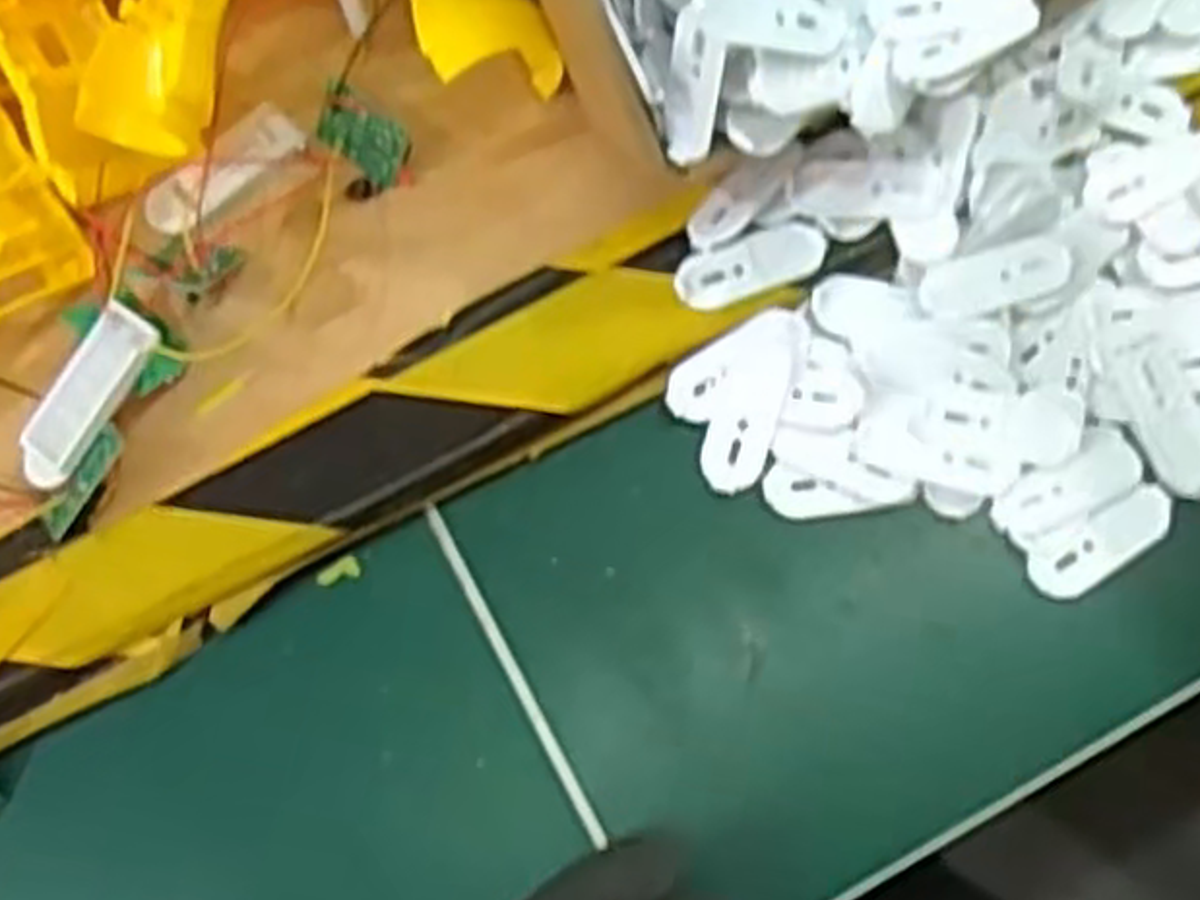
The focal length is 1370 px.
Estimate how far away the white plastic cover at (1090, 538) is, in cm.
42.5
